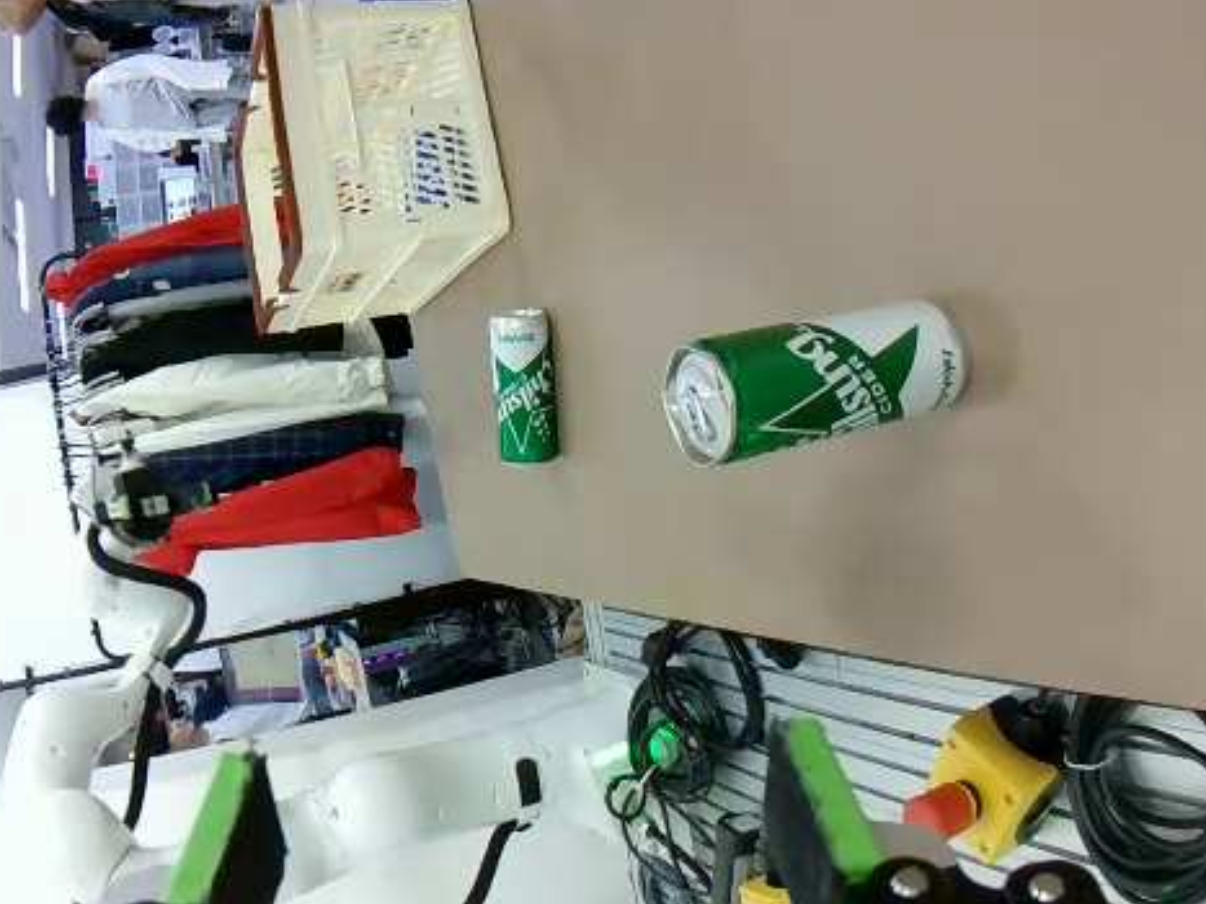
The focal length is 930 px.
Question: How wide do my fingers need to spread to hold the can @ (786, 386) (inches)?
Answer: Around 1.9 inches

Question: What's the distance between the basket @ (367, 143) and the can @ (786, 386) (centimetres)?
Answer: Around 57.8 centimetres

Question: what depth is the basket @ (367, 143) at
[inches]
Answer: Around 31.5 inches

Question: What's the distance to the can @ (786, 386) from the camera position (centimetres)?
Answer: Around 35.1 centimetres

